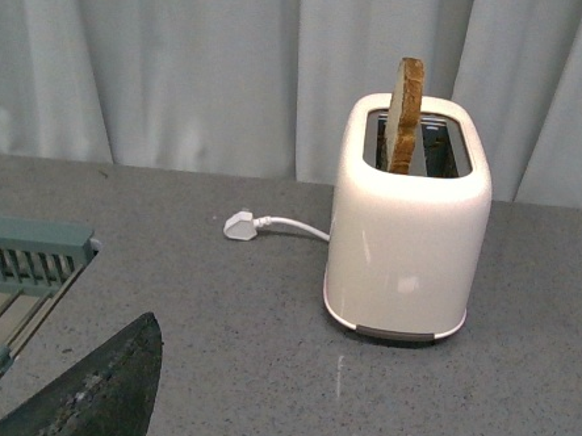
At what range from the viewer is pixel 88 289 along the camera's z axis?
54.7 centimetres

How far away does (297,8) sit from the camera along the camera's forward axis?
2.103ft

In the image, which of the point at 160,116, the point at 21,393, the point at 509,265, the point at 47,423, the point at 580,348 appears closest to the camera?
the point at 47,423

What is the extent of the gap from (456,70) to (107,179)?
1.603 ft

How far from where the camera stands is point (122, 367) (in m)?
0.083

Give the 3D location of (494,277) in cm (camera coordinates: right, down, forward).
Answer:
(22.6, 6.6, 56.5)

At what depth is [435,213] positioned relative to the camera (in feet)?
1.291

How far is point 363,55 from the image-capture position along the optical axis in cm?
64.0

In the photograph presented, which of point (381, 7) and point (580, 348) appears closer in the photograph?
point (580, 348)

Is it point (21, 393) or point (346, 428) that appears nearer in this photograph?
point (346, 428)

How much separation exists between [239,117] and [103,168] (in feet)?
0.721

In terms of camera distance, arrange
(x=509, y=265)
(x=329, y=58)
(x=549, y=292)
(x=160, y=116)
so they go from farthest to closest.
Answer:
(x=160, y=116) → (x=329, y=58) → (x=509, y=265) → (x=549, y=292)

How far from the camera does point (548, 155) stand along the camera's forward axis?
0.652 metres

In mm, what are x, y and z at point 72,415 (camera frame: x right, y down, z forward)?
(-30, 27, 72)

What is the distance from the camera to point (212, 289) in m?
0.543

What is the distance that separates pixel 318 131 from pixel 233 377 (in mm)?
369

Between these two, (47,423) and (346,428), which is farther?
(346,428)

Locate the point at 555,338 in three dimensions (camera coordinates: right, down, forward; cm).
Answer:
(25.5, 11.6, 48.5)

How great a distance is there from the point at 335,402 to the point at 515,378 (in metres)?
0.162

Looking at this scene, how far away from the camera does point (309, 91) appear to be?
67.3cm

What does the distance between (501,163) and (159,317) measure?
1.535 feet

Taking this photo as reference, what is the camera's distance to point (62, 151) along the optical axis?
31.20 inches

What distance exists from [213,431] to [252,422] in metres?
0.031
